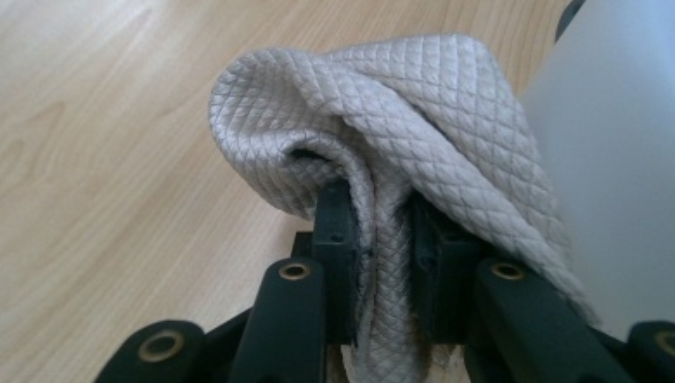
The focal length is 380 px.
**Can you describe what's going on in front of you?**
I'm holding a light grey quilted cloth pinched between my black gripper jaws. Below it is a pale surface with a wood grain, and a smooth, whitish curved object is on the right.

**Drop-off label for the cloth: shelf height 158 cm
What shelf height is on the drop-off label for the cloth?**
The label gives a shelf height of 158 cm.

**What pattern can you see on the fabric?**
A quilted diamond grid

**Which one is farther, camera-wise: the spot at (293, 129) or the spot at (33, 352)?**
The spot at (33, 352), it's more distant.

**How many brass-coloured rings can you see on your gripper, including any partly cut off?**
Four

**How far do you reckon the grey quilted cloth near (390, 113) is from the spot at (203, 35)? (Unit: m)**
Estimated: 0.167 m.

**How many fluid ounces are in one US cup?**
8 fluid ounces

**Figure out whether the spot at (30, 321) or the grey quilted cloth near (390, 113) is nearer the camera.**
Closer: the grey quilted cloth near (390, 113)

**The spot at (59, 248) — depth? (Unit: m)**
Maybe 0.157 m.

